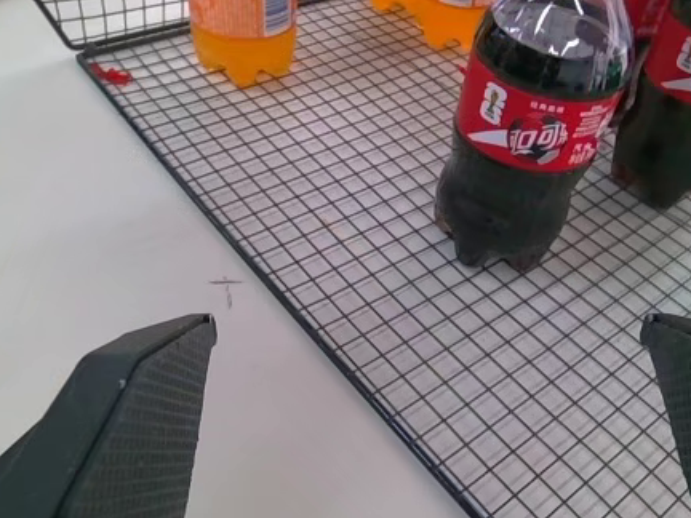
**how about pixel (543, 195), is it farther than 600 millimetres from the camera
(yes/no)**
no

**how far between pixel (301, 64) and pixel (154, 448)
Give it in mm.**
370 millimetres

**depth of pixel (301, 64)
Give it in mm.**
415 millimetres

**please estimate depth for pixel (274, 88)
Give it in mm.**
394 millimetres

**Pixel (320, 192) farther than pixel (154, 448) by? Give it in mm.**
254 millimetres

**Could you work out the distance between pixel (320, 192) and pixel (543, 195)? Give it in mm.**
117 millimetres

